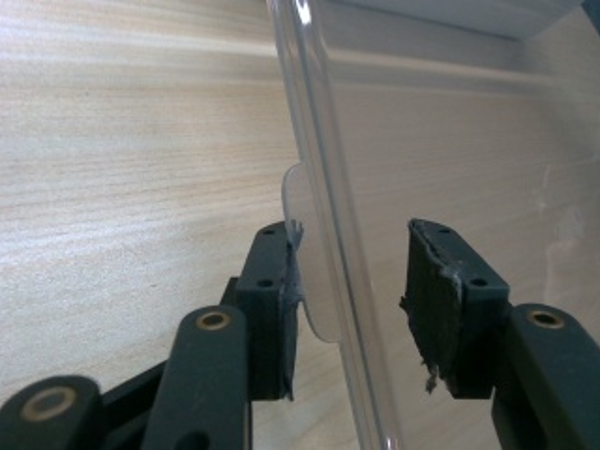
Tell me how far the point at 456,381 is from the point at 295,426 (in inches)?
2.39

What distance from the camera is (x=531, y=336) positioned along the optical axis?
62mm

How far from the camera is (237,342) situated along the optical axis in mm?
65

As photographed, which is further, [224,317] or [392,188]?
[392,188]

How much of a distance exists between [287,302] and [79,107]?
0.303ft

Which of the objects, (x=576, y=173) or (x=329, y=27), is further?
(x=576, y=173)

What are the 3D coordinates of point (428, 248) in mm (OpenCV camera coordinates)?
(28, 5, 87)

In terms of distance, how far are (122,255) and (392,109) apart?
144 mm

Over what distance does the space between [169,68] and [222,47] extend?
27 millimetres

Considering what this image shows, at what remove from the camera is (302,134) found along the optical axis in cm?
16.1

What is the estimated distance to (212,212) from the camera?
133 mm

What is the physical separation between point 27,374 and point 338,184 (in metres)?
0.114

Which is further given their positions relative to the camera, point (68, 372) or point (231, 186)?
point (231, 186)

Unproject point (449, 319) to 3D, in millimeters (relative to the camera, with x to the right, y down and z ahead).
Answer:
(29, 18, 77)

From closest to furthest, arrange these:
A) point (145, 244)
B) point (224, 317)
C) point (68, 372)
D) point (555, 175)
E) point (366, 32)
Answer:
point (224, 317) → point (68, 372) → point (145, 244) → point (366, 32) → point (555, 175)

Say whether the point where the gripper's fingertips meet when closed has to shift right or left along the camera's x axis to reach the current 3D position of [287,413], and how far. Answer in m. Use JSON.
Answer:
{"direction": "left", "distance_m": 0.019}

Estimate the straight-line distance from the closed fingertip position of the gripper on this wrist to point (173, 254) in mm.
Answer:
53

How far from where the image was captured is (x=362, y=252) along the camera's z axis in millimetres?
154

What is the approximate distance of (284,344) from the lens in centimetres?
7.5

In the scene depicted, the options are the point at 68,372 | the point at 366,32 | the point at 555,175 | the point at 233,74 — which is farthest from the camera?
the point at 555,175

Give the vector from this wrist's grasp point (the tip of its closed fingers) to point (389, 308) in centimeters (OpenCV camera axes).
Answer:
(1.7, 2.2, 3.2)

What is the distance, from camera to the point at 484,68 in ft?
0.869

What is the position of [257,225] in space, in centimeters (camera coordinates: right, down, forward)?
(-1.4, 0.0, 13.9)

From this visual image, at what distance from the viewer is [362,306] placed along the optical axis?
0.445 ft

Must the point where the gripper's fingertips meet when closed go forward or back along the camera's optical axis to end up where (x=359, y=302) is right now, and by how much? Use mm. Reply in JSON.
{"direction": "forward", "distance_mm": 22}

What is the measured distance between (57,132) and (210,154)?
0.045 meters

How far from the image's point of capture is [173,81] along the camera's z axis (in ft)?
0.475
